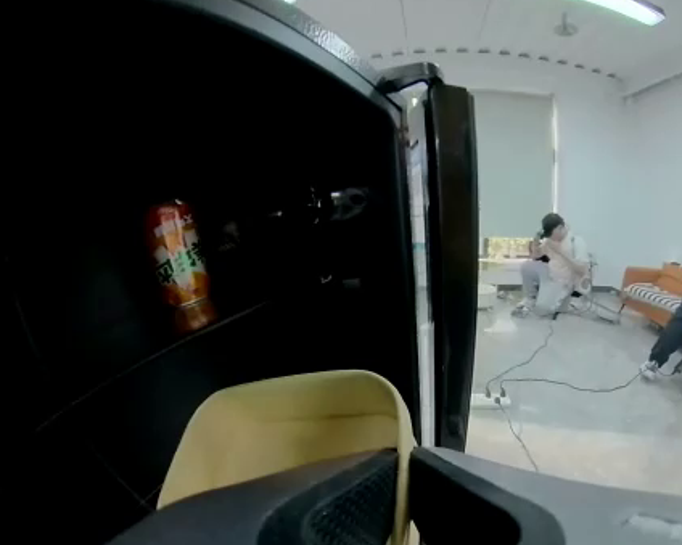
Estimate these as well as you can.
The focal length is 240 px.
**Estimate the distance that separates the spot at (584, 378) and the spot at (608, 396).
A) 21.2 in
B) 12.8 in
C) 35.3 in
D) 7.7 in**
D

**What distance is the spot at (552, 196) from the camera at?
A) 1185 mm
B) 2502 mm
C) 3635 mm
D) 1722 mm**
B

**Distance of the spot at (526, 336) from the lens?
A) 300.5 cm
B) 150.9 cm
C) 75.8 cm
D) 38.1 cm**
B

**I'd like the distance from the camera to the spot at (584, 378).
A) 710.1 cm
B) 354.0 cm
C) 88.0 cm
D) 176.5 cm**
C

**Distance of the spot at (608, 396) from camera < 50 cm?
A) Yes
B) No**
B

